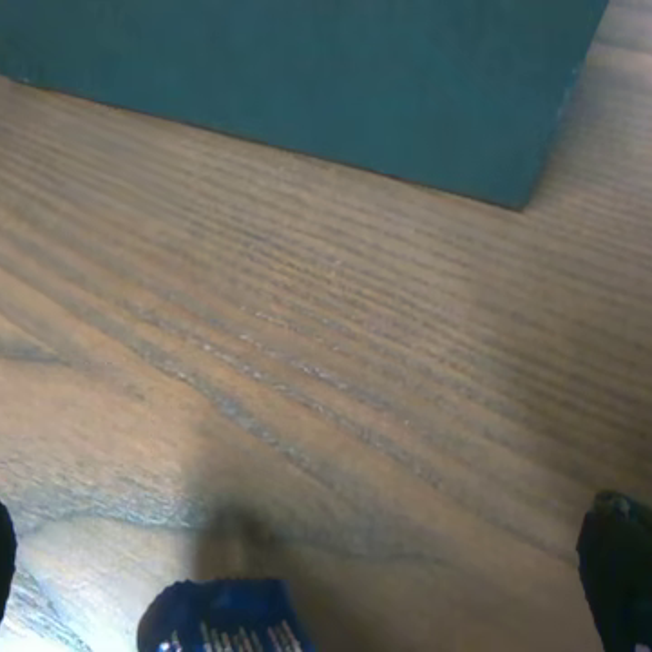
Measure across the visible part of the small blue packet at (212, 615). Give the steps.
Actual size ≈ 3.2 cm
Endpoints: (143, 615), (296, 615)
Apparent size = 296 - 143 = 153 px
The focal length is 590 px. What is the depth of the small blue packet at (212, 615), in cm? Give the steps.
Depth = focal length · actual size / apparent size = 590 · 3.2 / 153 = 12.3 cm
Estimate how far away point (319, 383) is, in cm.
16.2
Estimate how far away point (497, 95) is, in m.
0.14
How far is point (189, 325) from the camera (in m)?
0.17
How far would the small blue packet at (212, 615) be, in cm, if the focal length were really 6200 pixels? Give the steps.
Depth = focal length · actual size / apparent size = 6200 · 3.2 / 153 = 129.7 cm
